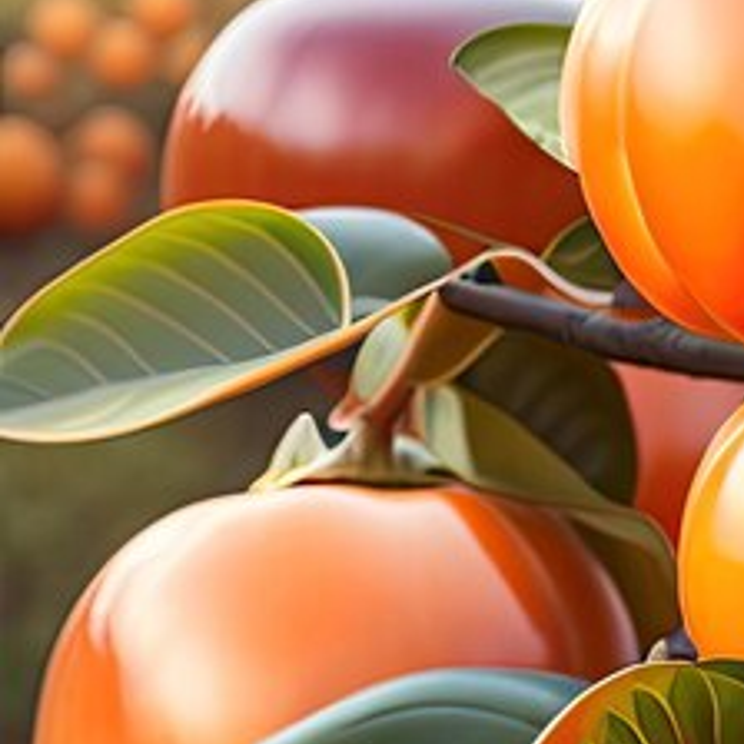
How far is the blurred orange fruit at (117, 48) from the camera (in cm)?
230.0
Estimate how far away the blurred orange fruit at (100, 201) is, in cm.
223.1
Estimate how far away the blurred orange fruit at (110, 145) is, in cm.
226.6
